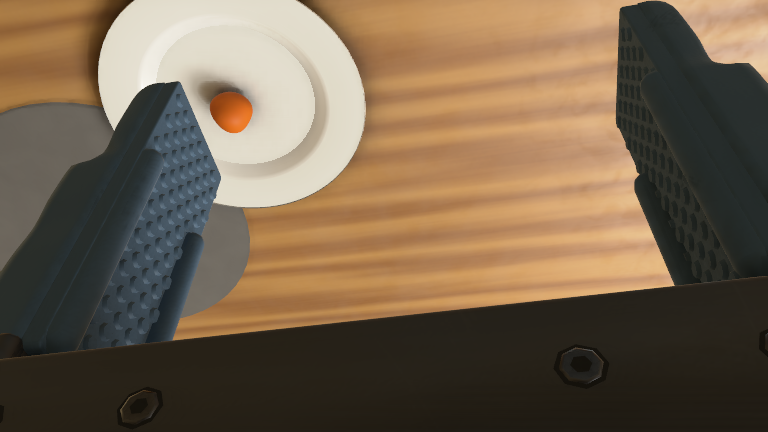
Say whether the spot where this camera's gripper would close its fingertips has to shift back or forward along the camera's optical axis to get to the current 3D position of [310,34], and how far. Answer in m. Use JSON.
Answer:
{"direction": "forward", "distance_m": 0.457}

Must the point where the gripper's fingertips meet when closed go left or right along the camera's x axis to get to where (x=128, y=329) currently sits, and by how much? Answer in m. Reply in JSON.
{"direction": "left", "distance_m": 0.048}

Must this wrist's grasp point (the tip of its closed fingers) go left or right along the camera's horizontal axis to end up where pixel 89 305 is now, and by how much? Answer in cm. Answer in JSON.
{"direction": "left", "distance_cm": 4.8}

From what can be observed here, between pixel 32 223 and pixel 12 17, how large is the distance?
26.2 centimetres

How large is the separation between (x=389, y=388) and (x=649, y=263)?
0.813m

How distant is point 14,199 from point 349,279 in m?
0.399

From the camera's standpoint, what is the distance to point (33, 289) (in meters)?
0.100

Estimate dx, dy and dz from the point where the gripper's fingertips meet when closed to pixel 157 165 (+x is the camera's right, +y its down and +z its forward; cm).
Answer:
(-4.7, 1.7, -2.4)

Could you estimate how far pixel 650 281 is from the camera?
2.719ft

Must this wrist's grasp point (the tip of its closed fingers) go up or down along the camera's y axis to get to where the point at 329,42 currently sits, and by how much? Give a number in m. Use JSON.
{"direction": "up", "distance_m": 0.133}

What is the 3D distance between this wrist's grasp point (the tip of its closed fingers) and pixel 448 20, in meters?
0.491

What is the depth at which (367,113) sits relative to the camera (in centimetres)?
68.1

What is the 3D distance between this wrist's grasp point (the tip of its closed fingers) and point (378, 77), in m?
0.515

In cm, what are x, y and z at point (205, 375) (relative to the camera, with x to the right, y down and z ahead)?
(-1.8, 1.6, 6.8)

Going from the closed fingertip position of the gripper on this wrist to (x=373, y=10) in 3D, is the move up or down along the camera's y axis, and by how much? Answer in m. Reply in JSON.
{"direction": "up", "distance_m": 0.162}

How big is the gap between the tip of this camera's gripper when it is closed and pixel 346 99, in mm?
510

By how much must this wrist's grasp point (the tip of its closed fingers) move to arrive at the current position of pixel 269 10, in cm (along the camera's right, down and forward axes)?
(-10.6, -15.7, 44.4)

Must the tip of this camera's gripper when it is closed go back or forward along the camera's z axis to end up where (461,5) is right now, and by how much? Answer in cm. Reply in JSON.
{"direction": "forward", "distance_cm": 45.4}

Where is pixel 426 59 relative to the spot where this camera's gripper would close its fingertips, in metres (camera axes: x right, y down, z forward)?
(0.037, -0.124, 0.489)

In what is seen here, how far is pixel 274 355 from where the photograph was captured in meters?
0.069
